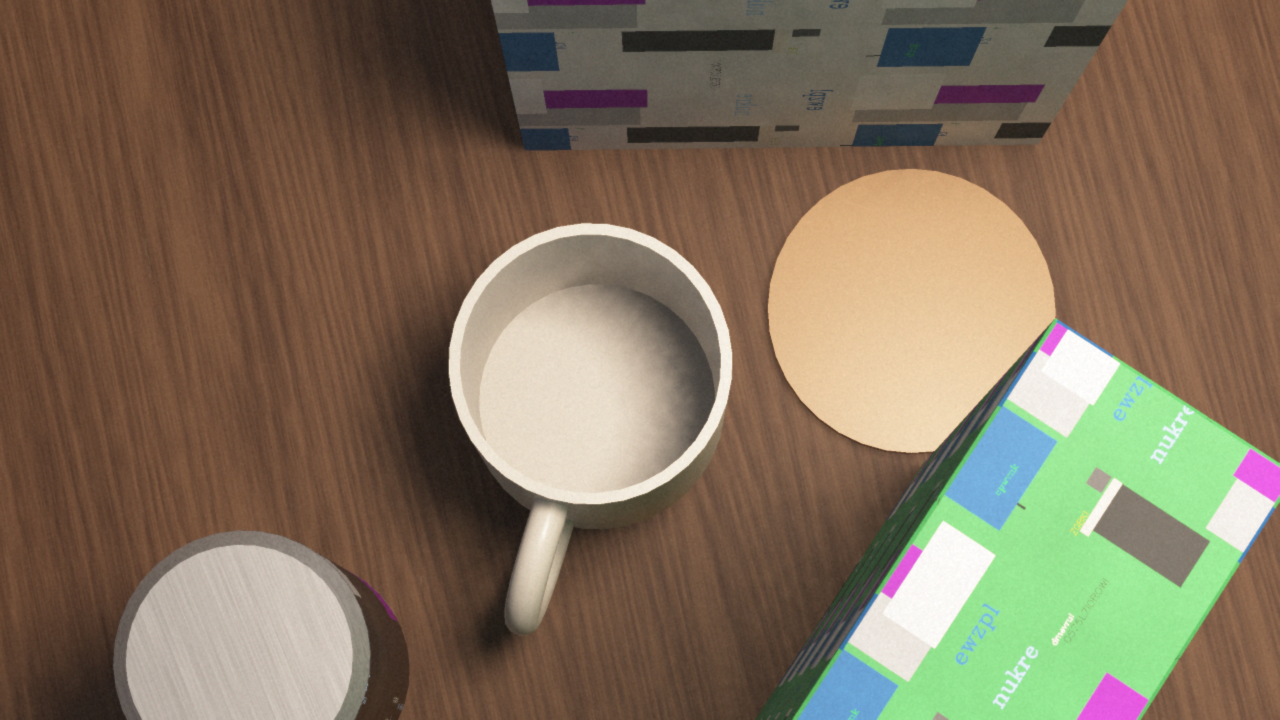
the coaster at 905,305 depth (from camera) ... 84 cm.
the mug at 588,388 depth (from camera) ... 84 cm.
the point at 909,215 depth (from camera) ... 85 cm.
